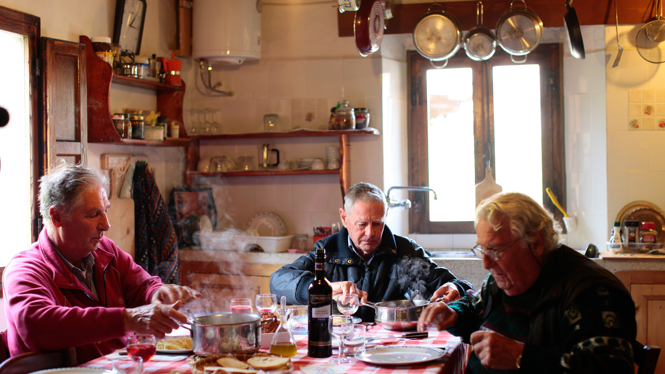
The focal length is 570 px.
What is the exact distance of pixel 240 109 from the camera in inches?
172

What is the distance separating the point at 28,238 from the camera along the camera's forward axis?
2904 millimetres

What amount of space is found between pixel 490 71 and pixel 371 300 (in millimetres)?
2440

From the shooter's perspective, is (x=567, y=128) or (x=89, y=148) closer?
(x=89, y=148)

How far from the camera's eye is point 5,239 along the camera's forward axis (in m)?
2.97

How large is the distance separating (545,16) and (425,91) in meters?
0.99

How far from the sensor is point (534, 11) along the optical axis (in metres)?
3.67

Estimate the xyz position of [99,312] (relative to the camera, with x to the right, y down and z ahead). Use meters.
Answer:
(-0.71, 0.38, 1.75)

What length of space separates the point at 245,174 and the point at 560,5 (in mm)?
2440

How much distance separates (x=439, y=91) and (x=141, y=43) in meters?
2.19

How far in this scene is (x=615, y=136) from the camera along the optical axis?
3.94m

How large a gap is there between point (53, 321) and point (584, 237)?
355 centimetres

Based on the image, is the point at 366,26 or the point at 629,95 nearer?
the point at 366,26

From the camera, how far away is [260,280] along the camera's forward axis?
394 cm

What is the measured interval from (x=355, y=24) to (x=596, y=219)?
7.22 ft

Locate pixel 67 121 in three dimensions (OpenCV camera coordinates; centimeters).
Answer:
(-139, -34, 301)

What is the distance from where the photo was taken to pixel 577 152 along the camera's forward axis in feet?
13.6

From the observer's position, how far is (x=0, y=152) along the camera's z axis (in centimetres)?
290

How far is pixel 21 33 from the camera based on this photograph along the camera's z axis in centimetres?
286

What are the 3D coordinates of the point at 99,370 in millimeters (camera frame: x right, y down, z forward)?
(-639, 503, 1572)

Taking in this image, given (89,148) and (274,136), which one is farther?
(274,136)

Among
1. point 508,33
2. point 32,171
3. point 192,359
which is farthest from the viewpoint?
point 508,33

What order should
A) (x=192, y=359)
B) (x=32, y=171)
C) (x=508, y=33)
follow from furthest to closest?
(x=508, y=33) → (x=32, y=171) → (x=192, y=359)
